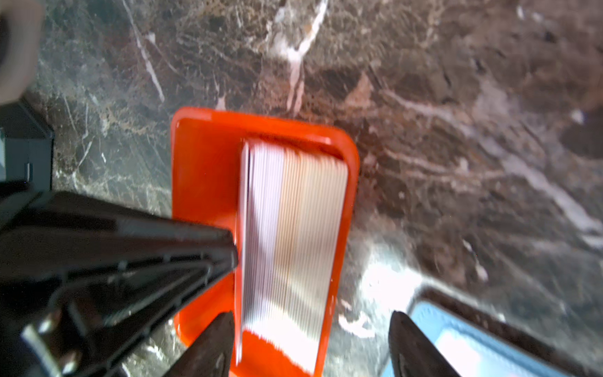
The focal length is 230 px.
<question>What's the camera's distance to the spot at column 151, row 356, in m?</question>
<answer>0.256 m</answer>
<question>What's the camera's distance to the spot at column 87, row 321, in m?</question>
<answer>0.093 m</answer>
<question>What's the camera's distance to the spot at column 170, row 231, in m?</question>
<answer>0.115 m</answer>
